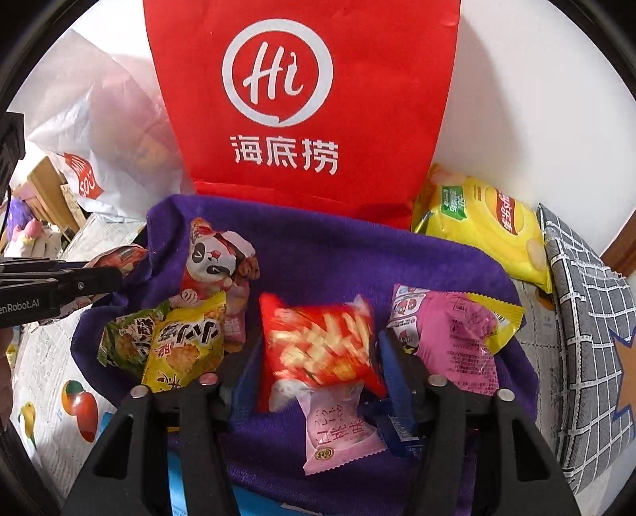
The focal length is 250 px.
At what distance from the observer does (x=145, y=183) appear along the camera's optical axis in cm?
21.5

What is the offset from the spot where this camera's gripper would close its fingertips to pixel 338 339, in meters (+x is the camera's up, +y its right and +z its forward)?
(0.007, 0.006, -0.027)

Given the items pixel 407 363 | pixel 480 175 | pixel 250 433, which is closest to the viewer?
pixel 407 363

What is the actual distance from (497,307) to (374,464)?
0.130 metres

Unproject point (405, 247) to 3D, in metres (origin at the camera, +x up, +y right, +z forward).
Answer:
(0.018, 0.070, 0.197)

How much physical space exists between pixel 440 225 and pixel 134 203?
33.6 centimetres

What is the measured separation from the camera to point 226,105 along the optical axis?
5.81 inches

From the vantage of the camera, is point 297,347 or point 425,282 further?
point 425,282

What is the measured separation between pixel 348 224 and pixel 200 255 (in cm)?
11.9

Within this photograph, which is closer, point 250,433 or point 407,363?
point 407,363

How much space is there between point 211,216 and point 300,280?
11.4 centimetres

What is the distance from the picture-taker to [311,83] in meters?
0.123

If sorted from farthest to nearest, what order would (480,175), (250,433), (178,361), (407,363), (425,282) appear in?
(480,175) → (425,282) → (250,433) → (178,361) → (407,363)

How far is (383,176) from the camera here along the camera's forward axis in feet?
0.538

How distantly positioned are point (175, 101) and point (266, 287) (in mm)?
188

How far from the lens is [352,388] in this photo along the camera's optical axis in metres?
0.129

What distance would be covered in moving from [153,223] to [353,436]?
0.265 m

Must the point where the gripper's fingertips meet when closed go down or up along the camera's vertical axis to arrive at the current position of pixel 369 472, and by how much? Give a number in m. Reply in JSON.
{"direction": "down", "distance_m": 0.091}

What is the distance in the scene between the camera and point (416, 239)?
192mm

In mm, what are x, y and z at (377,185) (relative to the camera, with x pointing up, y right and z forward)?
(63, 41, 171)

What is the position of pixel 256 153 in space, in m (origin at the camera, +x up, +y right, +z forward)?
(0.096, -0.054, 0.180)

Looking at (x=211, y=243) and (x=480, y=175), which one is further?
(x=480, y=175)

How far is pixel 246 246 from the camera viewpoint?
0.572 ft

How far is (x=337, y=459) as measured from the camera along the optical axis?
11.1 cm

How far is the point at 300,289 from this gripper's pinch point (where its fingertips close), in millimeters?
77

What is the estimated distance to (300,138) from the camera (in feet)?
0.522

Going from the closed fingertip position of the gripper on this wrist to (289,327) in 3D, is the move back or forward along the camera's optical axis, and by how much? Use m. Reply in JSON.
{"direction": "back", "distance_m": 0.028}
